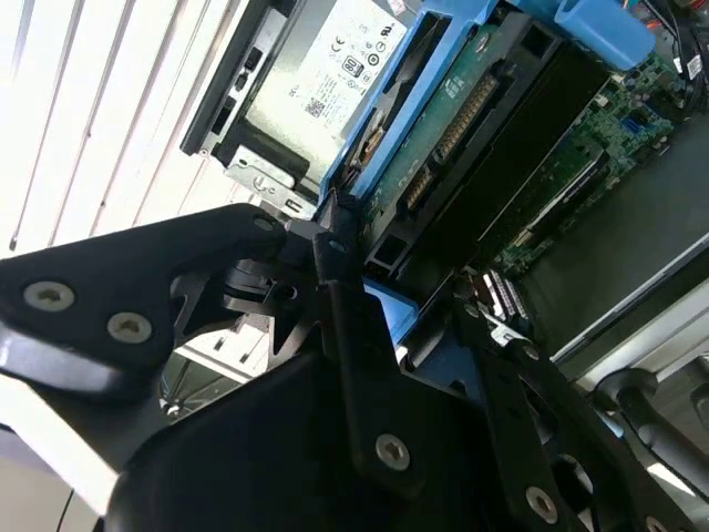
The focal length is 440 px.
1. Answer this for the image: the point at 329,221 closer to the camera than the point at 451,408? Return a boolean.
False
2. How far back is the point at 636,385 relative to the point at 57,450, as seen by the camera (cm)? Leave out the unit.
53.6
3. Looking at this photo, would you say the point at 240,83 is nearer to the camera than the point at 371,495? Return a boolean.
False
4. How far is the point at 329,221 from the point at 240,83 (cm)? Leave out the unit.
16.9
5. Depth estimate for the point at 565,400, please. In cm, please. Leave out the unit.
10.6
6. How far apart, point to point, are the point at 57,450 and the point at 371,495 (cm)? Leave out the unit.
4.6
